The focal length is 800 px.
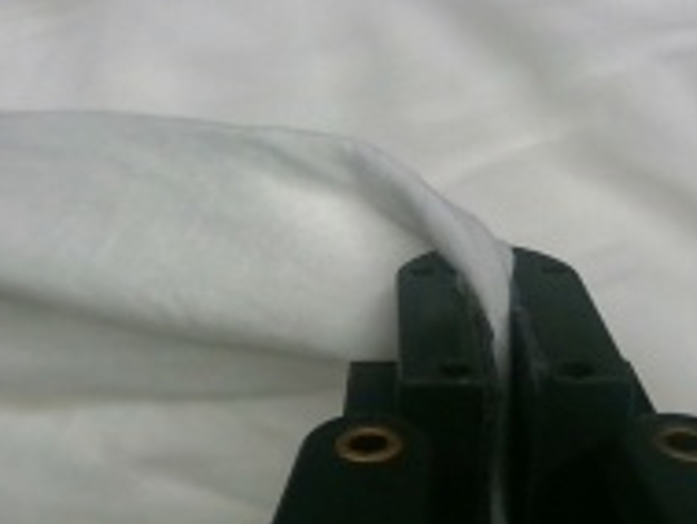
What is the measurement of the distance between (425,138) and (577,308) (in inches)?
9.72

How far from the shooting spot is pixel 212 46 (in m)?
0.383

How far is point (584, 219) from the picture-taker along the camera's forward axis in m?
0.293

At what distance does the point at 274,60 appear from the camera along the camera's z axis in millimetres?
375

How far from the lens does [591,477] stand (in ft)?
0.254

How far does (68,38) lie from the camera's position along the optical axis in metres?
0.387

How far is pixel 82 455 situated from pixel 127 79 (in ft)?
0.650

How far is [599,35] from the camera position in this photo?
1.208ft

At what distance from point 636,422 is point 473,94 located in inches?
11.40

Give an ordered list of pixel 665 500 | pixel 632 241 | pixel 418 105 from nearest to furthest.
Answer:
pixel 665 500
pixel 632 241
pixel 418 105

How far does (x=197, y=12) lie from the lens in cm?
39.8

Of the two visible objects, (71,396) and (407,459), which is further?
(71,396)

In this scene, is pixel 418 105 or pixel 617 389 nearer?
pixel 617 389

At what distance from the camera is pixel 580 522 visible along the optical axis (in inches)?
3.09

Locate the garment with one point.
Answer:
[175,219]

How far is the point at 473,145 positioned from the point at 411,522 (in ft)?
0.909

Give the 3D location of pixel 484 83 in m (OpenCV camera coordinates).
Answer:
(0.061, -0.079, 0.353)

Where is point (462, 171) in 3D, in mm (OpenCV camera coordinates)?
(46, -36, 318)
